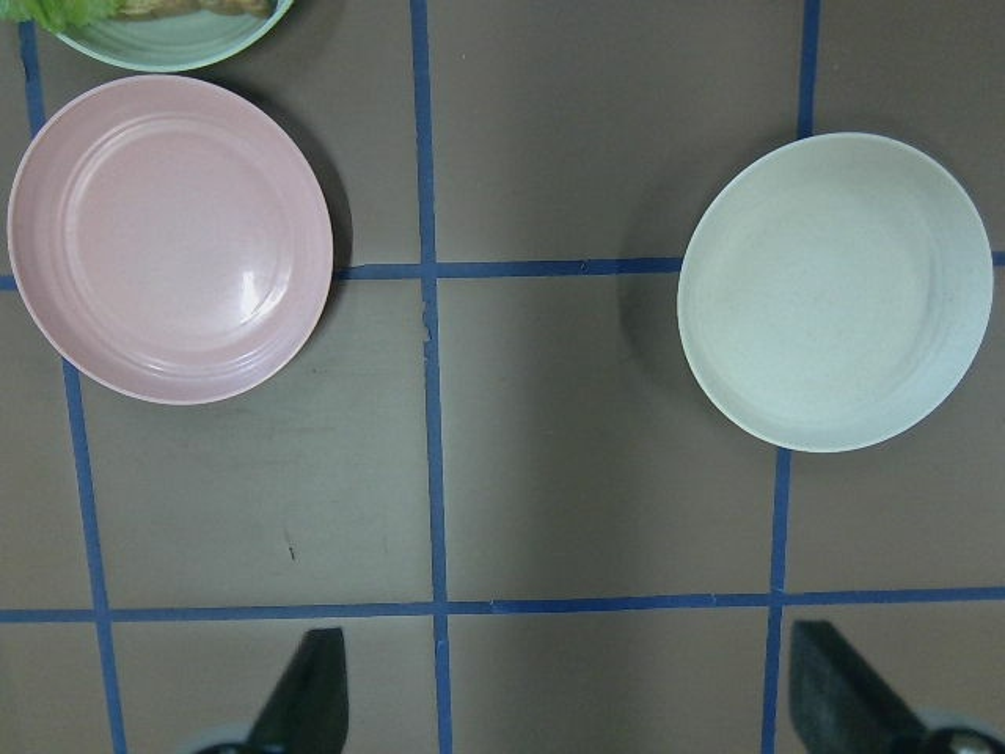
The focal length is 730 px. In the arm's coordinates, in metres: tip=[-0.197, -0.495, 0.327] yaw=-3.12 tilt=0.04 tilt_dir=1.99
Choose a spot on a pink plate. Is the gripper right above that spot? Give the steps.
Pink plate: at (168, 228)
Where the gripper would land: (521, 391)
Gap right in the picture ≈ -0.227 m
Gap up in the picture ≈ 0.115 m
Picture right, in the arm's axes = (cos(yaw), sin(yaw)) = (cos(-3.12), sin(-3.12)) = (-1.000, -0.022)
Picture up, in the arm's axes = (-sin(yaw), cos(yaw)) = (0.022, -1.000)
Move = gap right × picture right + gap up × picture up = -0.227 × (-1.000, -0.022) + 0.115 × (0.022, -1.000) = (0.230, -0.110) m
New position = tip + move = (-0.197, -0.495) + (0.230, -0.110) = (0.033, -0.605) m
Length of the move = √(0.230² + (-0.110)²) = 0.255 m
Lined up (within 0.02 m)? 0.255 ≥ 0.02, so no
